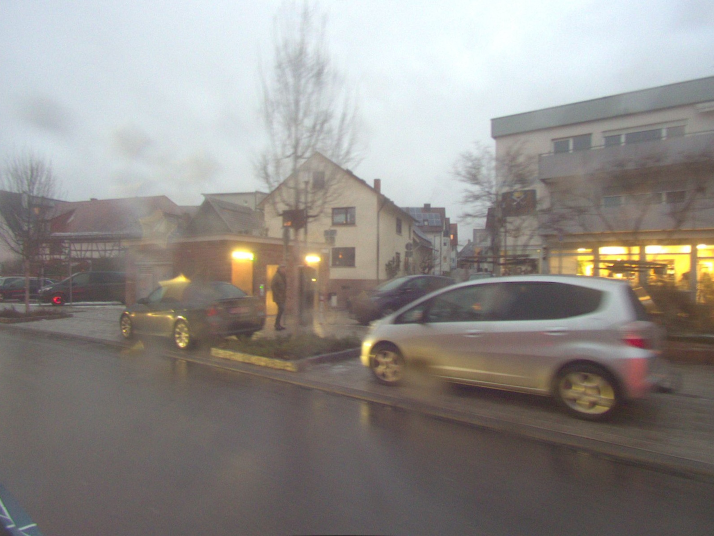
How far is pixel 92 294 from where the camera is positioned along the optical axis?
23.9 meters

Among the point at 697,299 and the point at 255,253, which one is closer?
the point at 697,299

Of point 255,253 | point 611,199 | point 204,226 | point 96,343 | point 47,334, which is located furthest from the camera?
point 204,226

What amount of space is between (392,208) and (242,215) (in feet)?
70.4

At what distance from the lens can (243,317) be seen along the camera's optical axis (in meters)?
9.49

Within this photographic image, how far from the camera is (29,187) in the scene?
16.8m

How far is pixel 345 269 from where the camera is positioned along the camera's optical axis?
1172 inches

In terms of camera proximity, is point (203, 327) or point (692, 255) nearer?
point (203, 327)

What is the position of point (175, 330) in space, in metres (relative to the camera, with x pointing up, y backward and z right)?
(-1.31, -9.54, -3.95)

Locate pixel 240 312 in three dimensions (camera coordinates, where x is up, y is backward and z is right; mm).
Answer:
(-921, -9437, -2494)

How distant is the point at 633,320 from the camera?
4.58 m

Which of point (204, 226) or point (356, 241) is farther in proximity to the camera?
point (204, 226)

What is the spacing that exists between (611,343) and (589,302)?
50 centimetres

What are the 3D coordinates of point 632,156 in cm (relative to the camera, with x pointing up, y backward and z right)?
(502, -2089, 1268)

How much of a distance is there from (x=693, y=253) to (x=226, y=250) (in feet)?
67.7

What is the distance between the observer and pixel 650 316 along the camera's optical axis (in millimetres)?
4566

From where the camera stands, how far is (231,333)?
30.4 ft

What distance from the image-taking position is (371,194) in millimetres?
29295

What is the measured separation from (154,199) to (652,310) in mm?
53147

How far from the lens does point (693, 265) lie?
998 inches

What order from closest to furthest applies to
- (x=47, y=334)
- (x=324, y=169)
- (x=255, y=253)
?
(x=324, y=169) < (x=47, y=334) < (x=255, y=253)

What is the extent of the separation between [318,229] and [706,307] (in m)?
24.2

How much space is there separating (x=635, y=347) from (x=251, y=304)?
7.24m
